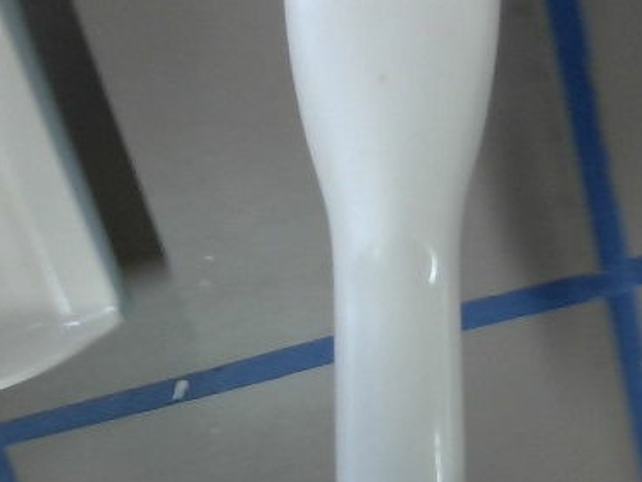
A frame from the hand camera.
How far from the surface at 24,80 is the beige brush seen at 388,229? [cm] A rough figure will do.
approx. 17 centimetres
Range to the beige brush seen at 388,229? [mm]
approx. 139 millimetres
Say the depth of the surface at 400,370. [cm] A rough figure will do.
approx. 14 centimetres
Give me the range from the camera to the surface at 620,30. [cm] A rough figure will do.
approx. 24 centimetres
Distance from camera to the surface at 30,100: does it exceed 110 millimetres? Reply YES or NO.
YES
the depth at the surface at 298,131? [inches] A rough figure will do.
approx. 10 inches
